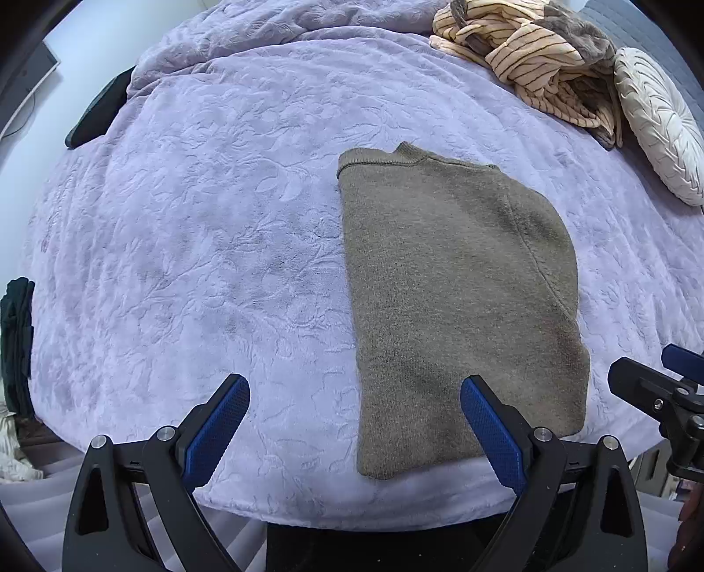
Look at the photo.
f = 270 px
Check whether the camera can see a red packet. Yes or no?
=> no
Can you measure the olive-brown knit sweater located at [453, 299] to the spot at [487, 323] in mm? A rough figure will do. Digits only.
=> 33
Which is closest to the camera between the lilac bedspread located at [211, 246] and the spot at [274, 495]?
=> spot at [274, 495]
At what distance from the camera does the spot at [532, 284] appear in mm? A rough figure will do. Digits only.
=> 193
